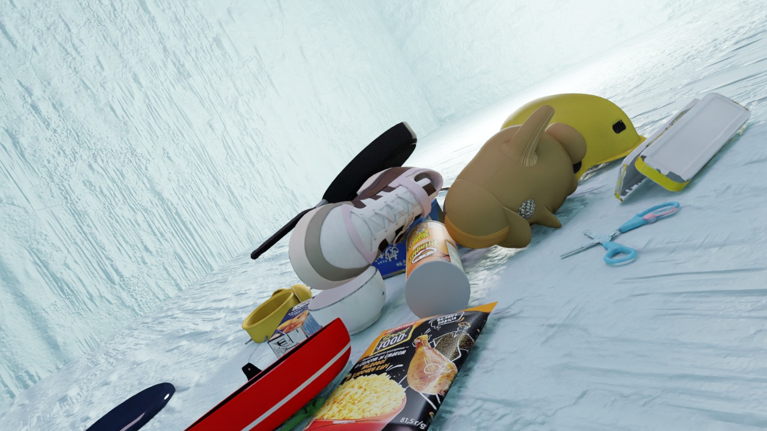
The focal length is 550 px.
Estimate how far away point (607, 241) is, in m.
0.58
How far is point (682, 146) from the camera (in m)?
0.65
